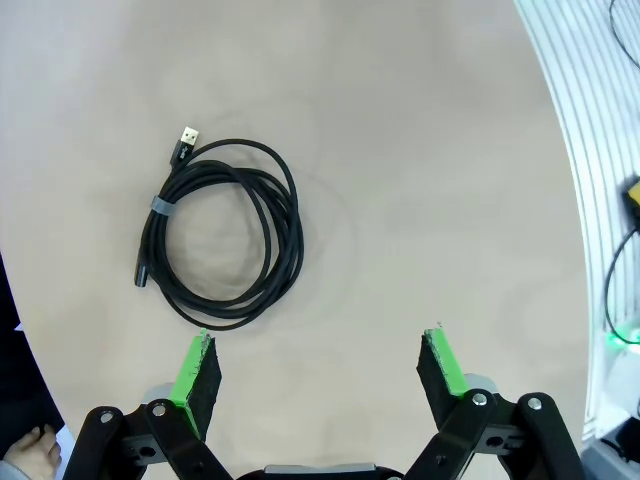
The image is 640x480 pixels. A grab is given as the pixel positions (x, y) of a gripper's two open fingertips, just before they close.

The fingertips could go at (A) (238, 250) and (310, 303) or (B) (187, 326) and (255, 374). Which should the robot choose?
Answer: A

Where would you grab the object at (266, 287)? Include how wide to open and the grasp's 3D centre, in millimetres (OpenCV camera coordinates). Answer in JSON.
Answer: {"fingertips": [[238, 274], [260, 327]], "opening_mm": 49, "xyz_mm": [-57, 45, 292]}

